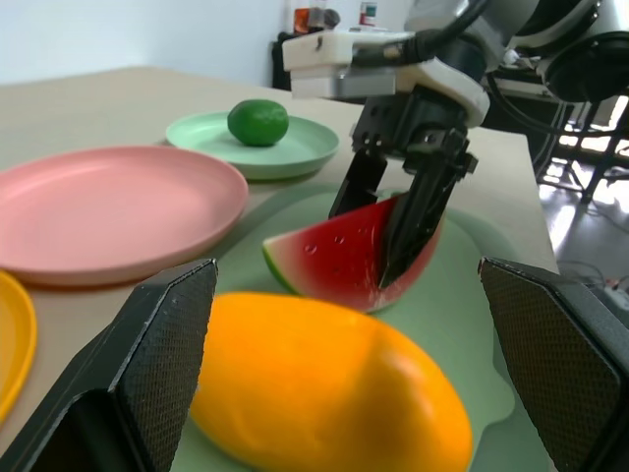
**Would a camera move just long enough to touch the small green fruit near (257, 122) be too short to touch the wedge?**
no

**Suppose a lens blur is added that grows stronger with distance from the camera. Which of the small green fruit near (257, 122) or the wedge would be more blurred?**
the small green fruit

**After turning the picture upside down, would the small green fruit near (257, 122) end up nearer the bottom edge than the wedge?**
yes

